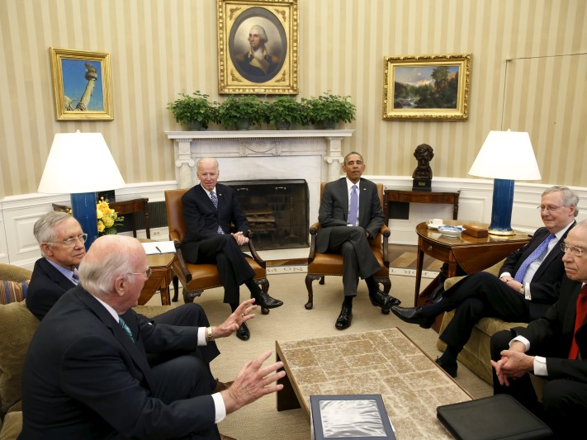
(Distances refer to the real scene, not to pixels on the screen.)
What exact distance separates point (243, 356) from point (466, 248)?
1.99m

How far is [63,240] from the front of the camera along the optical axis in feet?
7.73

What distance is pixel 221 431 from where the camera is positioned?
2.66m

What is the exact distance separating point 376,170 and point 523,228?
216 cm

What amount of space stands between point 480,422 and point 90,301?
166 centimetres

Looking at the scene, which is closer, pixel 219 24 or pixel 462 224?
pixel 462 224

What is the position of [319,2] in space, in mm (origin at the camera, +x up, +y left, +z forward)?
(3021, -353, 6380)

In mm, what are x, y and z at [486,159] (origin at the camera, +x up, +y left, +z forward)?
(522, -1672, 4018)

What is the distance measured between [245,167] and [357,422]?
482cm

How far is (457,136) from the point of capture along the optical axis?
21.4 ft

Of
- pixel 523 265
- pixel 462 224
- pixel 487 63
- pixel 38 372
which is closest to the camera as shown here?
pixel 38 372

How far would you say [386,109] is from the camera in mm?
6584

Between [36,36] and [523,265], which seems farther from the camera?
[36,36]

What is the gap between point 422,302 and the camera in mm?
4398

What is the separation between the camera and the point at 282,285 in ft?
16.6

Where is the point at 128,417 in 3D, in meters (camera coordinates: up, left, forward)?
(-0.68, 0.57, 1.57)

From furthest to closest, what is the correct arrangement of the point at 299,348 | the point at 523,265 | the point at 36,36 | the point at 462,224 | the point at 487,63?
the point at 487,63 → the point at 36,36 → the point at 462,224 → the point at 523,265 → the point at 299,348

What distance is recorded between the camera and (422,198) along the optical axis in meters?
6.30

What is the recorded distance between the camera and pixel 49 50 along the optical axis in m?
5.37

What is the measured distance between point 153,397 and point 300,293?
309 cm

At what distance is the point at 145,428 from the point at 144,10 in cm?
564

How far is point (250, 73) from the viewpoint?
6313 millimetres

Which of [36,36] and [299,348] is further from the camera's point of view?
[36,36]
